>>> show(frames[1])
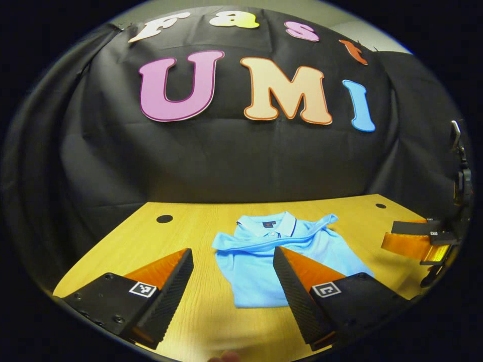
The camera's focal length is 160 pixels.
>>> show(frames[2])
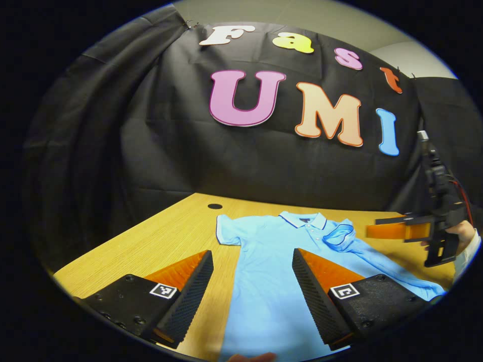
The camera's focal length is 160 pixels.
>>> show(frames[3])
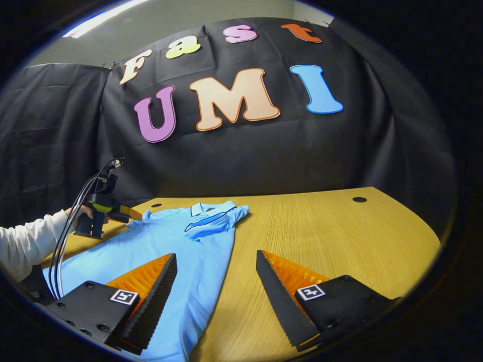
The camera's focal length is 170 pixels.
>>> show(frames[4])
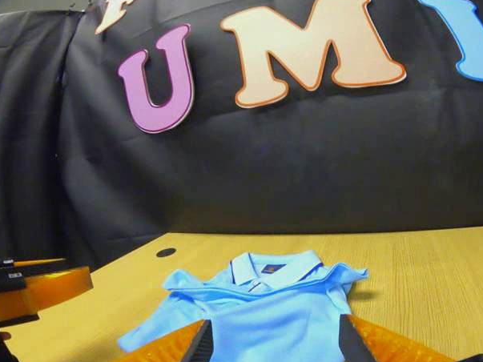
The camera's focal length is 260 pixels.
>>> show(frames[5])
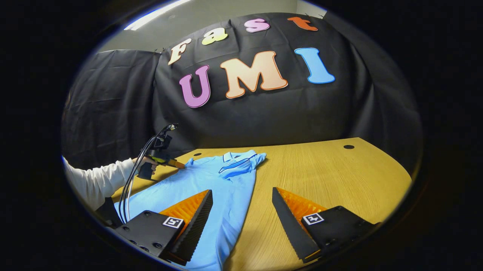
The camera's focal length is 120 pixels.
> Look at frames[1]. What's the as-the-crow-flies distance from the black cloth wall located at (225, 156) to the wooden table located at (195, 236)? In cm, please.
My estimate is 28.5 centimetres.
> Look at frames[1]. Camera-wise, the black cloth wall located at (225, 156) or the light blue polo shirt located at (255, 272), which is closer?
The closer one is the light blue polo shirt.
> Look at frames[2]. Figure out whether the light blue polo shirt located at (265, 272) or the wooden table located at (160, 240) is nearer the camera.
It looks like the light blue polo shirt is nearer.
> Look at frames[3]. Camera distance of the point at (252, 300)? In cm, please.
The depth is 16.0 centimetres.
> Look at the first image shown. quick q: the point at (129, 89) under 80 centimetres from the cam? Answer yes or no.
yes
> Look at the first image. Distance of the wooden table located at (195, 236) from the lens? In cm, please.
Its depth is about 34.8 centimetres.
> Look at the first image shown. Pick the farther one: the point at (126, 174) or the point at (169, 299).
I think the point at (126, 174).
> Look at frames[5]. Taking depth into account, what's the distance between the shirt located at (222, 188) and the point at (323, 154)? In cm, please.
Around 39.6 centimetres.
